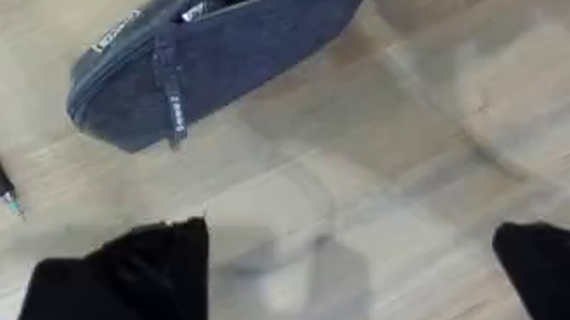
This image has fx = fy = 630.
**Question:** distance camera the surface at (80, 142)
In cm, please.
**Answer:** 43.1

**Question:** The surface at (354, 301) — depth (cm)?
**Answer:** 45.9

**Question:** What's the range from the camera to the surface at (511, 125) (cm)?
**Answer:** 51.2

